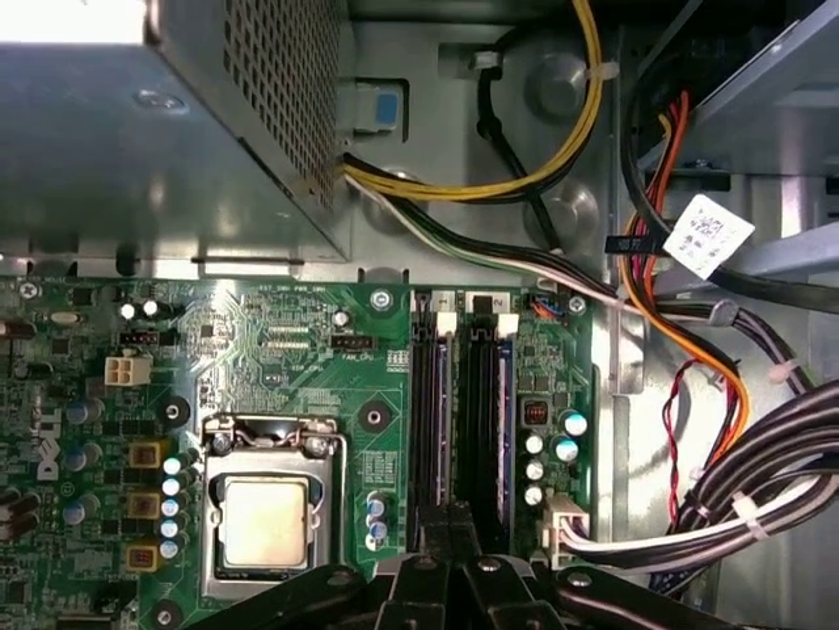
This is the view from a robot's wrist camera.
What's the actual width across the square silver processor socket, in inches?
1.2

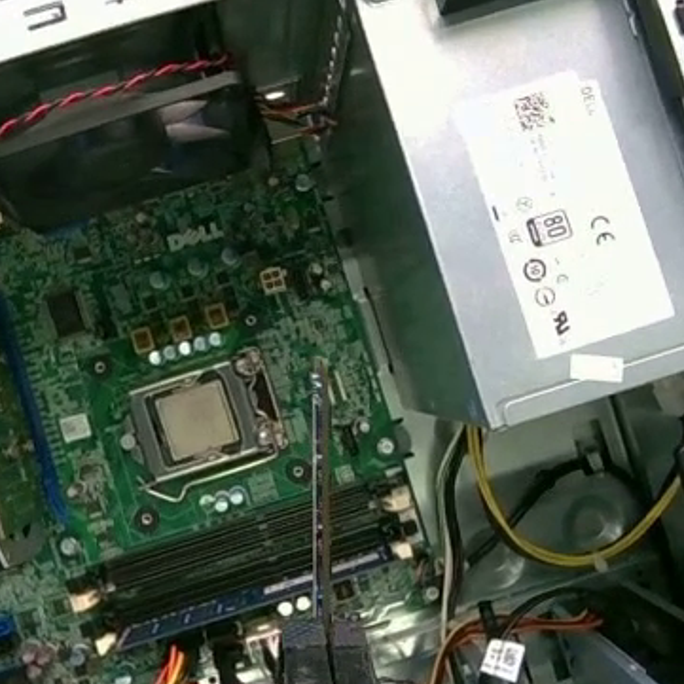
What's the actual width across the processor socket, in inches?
1.8

